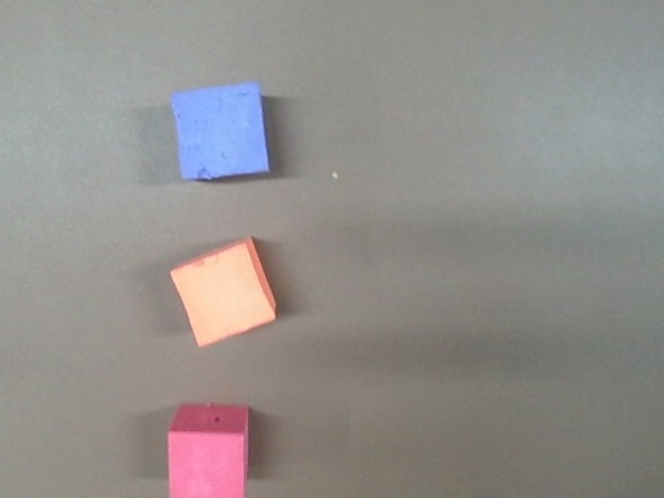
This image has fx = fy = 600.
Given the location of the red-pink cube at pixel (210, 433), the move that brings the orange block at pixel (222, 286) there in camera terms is 0.011 m to the left, 0.114 m down and 0.023 m forward.
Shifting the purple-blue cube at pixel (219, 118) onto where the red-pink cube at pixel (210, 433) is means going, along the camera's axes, 0.011 m to the left, 0.227 m down and 0.062 m forward.
